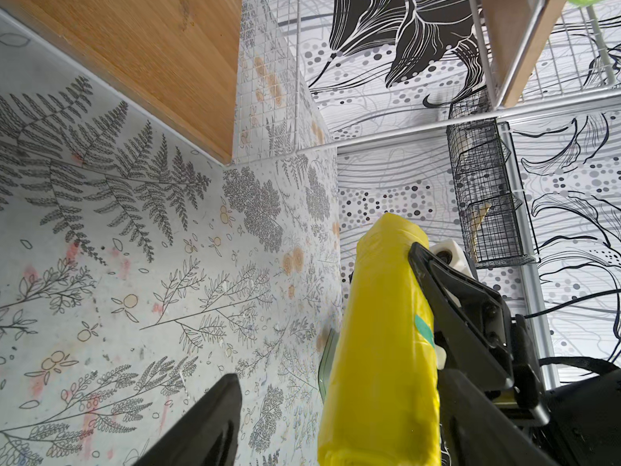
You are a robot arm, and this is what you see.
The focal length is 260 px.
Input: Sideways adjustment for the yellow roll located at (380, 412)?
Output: 0.015 meters to the right
